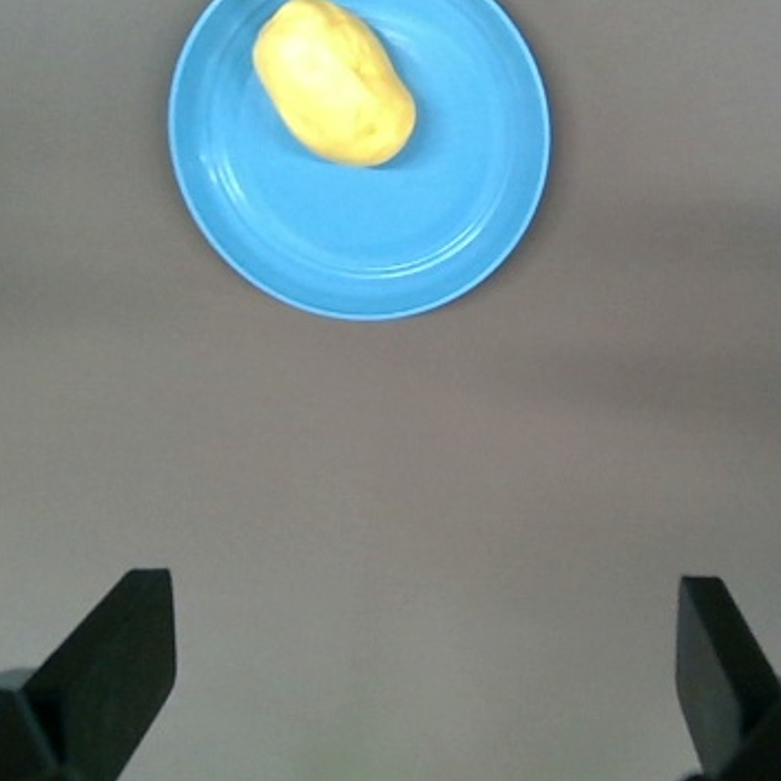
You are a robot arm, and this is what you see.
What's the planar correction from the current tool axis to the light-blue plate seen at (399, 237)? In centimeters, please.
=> 3.7 left / 4.6 up
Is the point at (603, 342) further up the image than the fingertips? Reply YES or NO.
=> YES
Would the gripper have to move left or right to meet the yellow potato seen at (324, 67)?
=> left
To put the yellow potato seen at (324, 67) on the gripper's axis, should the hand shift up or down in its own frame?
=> up
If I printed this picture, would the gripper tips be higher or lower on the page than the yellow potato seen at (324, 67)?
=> lower
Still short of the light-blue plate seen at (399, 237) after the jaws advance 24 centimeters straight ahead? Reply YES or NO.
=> YES
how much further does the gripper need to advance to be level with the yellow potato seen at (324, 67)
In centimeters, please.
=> 26.5
